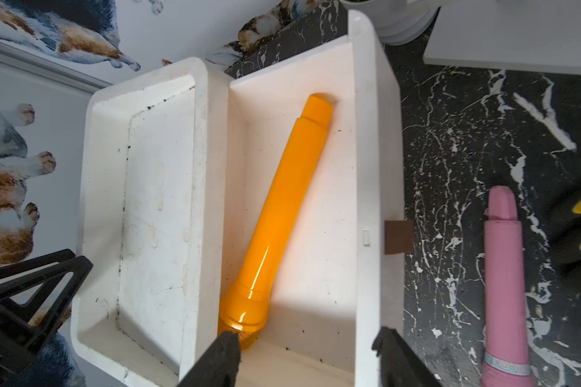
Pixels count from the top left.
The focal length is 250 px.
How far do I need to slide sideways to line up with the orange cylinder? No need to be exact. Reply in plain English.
6cm left or so.
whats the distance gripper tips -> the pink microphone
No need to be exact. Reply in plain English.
The gap is 27cm.
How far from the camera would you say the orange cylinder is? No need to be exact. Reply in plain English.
Maybe 23cm.
